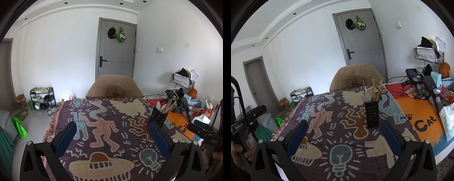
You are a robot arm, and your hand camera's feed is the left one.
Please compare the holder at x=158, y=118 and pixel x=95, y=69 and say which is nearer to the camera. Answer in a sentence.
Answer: Between the holder at x=158, y=118 and pixel x=95, y=69, the one closer to the camera is the holder at x=158, y=118.
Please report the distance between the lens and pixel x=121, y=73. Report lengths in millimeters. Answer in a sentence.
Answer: The depth of pixel x=121, y=73 is 1904 millimeters.
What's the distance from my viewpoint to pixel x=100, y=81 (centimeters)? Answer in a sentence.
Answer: The z-distance from the camera to pixel x=100, y=81 is 87.2 centimeters.
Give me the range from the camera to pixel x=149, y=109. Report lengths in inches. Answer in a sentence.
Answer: Pixel x=149, y=109 is at a depth of 23.4 inches.
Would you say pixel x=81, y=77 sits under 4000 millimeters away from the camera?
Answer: yes
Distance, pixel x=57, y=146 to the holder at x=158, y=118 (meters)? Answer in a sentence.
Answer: The vector from pixel x=57, y=146 to the holder at x=158, y=118 has a length of 0.405 meters.
